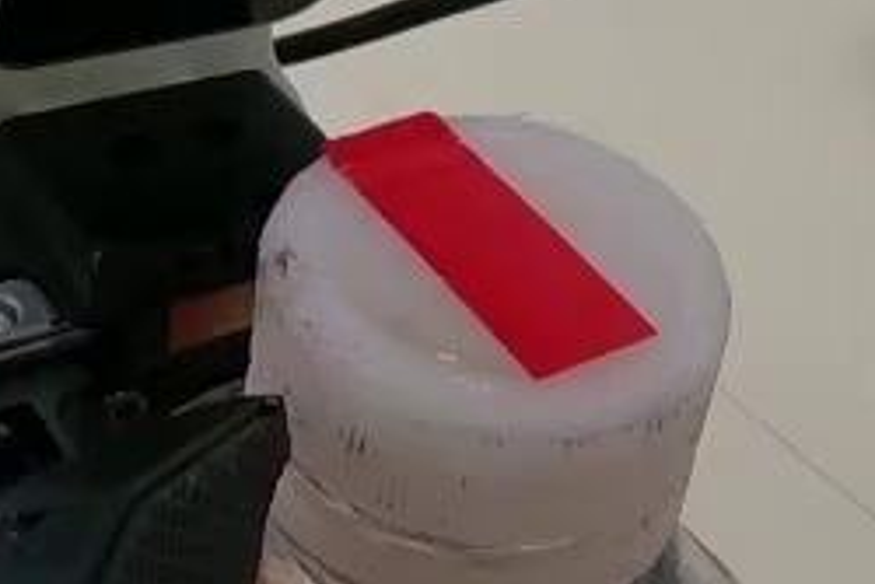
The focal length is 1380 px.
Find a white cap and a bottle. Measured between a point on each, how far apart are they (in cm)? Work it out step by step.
White cap: pixel (470, 491), depth ~ 11.4 cm
Bottle: pixel (491, 309), depth ~ 11.9 cm
Offset in the image plane ~ 1.5 cm
Depth offset = 11.9 - 11.4 = 0.5 cm
Distance = sqrt(offset in the image plane**2 + depth offset**2) = sqrt(1.5**2 + 0.5**2) = 1.6 cm
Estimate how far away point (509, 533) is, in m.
0.117
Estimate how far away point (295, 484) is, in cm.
12.4
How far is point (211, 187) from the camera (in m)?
0.161
